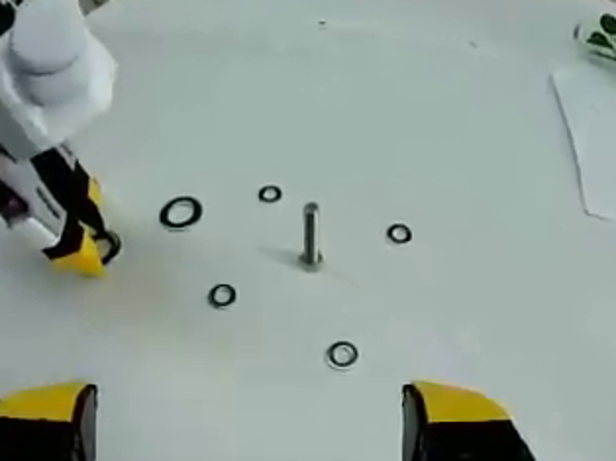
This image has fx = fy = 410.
I want to know how far the stud located at (310, 236) is from the camera. Report lengths in mm.
Answer:
Approx. 270 mm.
Judging from the image, how far is the spot at (499, 136) from the stud located at (310, 236) (mm)?
Answer:
Approx. 250 mm.
Guess how far the spot at (389, 53) is from the lens. Report lengths in mm.
Answer:
Approx. 493 mm.
If I'm looking through this camera, how far away is the spot at (283, 224) (mm)?
Answer:
Approx. 322 mm.
How far is it from the spot at (283, 224) over to the spot at (412, 254) (mm)?
Answer:
Approx. 102 mm.
Taking depth into account, what's the distance between the spot at (144, 358) and the spot at (389, 53) (mm)?
Answer:
Approx. 448 mm.
Please verify whether the lens is less than 1000 mm from the spot at (332, 71).
Answer:
Yes.
I want to know how far the spot at (144, 358) is from the camera. Report lengths in mm.
Answer:
Approx. 251 mm.
